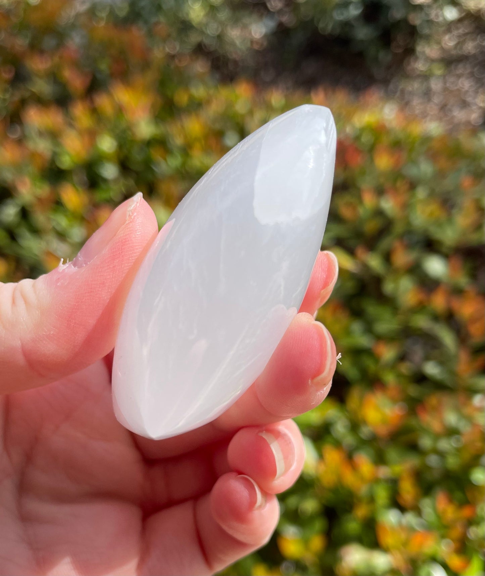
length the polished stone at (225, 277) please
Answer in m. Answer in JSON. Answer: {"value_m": 0.065}
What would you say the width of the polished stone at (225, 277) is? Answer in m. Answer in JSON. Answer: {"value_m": 0.027}
